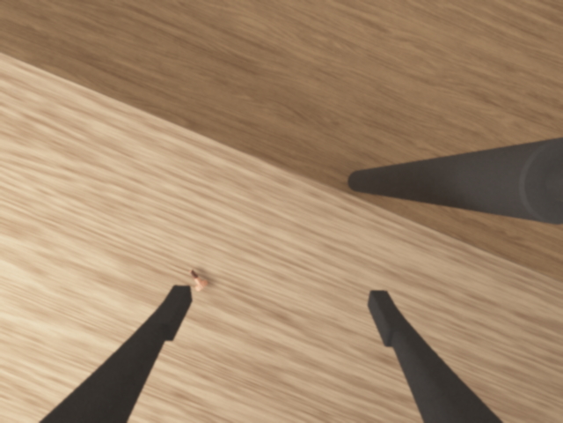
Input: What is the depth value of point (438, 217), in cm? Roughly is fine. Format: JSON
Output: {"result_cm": 105}
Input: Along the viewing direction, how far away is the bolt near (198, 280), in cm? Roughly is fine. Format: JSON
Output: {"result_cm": 29}
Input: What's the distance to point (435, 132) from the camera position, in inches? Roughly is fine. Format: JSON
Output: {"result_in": 40}
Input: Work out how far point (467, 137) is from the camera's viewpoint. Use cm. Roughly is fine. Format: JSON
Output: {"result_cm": 101}
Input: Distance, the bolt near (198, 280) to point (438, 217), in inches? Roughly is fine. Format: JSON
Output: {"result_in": 42}
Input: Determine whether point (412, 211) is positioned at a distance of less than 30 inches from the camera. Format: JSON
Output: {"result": false}
